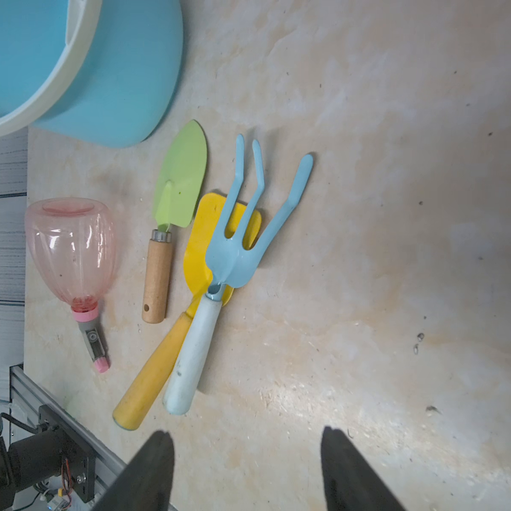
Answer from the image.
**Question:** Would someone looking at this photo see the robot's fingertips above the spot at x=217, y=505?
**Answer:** Yes.

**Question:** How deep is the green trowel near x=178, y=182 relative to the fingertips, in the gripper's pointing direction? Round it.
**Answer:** Approx. 22 cm.

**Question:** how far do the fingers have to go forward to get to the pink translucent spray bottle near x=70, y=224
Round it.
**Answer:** Approx. 22 cm.

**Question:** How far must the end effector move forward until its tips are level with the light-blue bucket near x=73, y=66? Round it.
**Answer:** Approx. 17 cm.

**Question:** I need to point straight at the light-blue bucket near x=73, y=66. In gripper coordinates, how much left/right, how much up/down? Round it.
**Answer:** Left 12 cm / up 12 cm.

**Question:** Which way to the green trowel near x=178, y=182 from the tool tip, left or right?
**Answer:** Left.

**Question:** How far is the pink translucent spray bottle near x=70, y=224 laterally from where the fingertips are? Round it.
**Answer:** Left 18 cm.

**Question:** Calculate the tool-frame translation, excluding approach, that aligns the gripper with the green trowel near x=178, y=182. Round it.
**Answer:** Left 7 cm / up 4 cm.

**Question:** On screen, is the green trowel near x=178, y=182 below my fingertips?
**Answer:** No.

